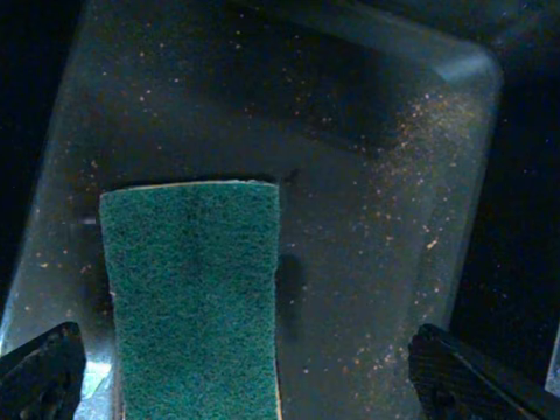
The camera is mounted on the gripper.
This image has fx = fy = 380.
**Question:** ok so point (58, 286) and point (370, 75), which one is further away from the camera in this shot
**Answer:** Point (370, 75)

**Question:** Is the green sponge located at (191, 291) at less than 280 millimeters from the camera? Return a boolean.
**Answer:** True

**Question:** How far does point (412, 32) lie from the point of view of this shot? I need it in millimeters.
**Answer:** Around 160 millimeters

**Question:** How far into the scene is point (369, 179), counting from the camera? I need it in millimeters.
**Answer:** Around 157 millimeters

**Question:** The green sponge located at (191, 291) and point (369, 179): distance? I need it in millimeters.
**Answer:** Around 82 millimeters

**Question:** How far does point (315, 44) lie from the point of view of this shot? I need it in millimeters.
**Answer:** Around 151 millimeters

**Question:** How far off is point (174, 177) from whoever took this picture? I need it in millimeters.
**Answer:** Around 139 millimeters

